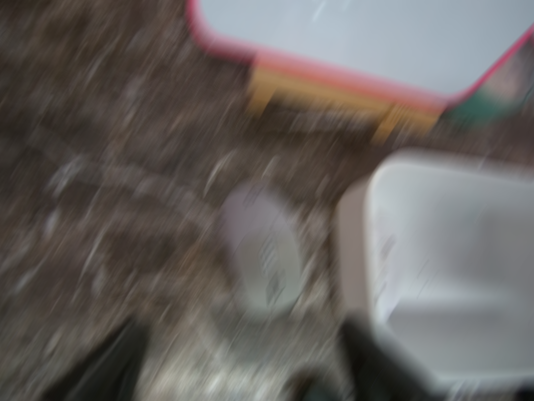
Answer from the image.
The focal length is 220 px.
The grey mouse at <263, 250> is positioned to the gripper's right.
